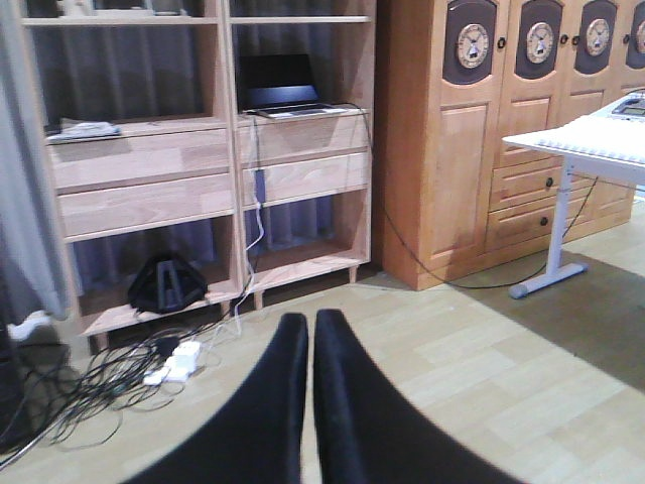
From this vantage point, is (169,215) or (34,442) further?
(169,215)

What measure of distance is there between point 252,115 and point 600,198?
1.881m

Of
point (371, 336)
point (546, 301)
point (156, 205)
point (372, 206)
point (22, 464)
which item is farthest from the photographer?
point (372, 206)

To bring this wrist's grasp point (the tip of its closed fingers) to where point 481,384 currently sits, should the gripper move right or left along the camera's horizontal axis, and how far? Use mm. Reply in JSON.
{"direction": "right", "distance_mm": 527}

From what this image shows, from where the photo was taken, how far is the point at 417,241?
2065 millimetres

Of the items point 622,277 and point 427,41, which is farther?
point 622,277

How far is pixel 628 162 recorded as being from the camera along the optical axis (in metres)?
1.494

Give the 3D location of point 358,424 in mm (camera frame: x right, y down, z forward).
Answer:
(7, 29, 72)

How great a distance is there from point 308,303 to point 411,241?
502mm

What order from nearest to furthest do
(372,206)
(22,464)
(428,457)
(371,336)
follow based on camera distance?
1. (428,457)
2. (22,464)
3. (371,336)
4. (372,206)

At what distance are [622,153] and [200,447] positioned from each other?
5.838ft

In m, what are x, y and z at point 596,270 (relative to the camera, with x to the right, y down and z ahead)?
(1.274, 0.222, 2.259)

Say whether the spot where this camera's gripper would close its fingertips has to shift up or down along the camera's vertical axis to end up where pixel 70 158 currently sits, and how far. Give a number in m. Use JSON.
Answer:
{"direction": "up", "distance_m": 0.217}

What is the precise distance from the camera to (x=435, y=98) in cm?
186.8

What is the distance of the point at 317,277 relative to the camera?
2271 millimetres

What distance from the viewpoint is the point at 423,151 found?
192.7cm

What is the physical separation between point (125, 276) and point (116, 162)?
0.652 meters

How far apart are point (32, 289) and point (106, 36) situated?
994 mm

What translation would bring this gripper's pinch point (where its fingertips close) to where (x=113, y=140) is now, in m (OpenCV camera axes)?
(-0.609, -0.278, 1.421)

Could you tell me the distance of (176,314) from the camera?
1.958m

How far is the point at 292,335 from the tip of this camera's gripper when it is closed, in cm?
2.0

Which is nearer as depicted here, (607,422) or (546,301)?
(607,422)

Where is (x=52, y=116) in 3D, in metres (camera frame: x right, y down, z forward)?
(-0.907, -0.367, 1.763)

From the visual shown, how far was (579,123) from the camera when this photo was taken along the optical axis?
5.972 feet

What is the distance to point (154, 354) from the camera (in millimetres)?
1710

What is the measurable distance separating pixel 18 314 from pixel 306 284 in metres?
1.141

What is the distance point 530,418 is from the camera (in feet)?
4.655
